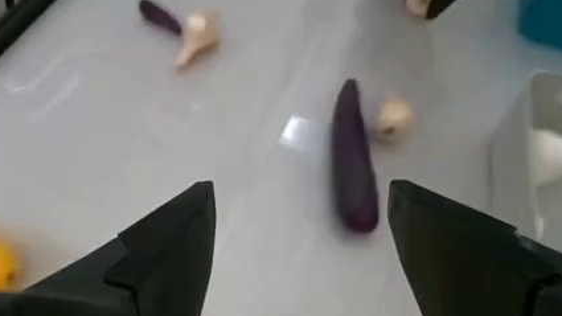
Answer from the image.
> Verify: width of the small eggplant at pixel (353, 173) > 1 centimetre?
Yes.
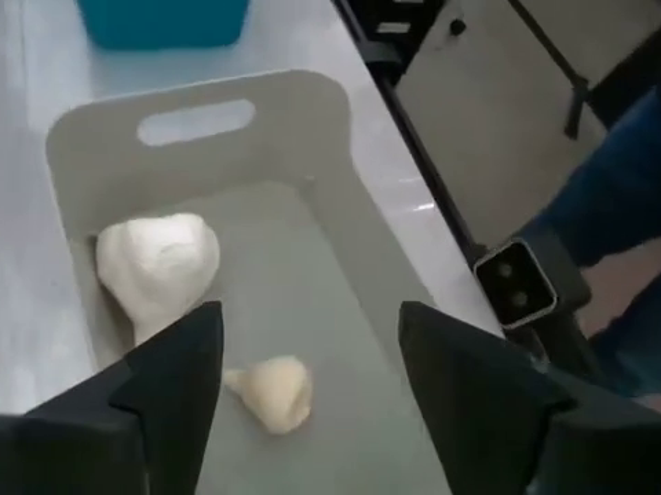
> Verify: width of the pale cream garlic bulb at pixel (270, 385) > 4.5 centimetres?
No.
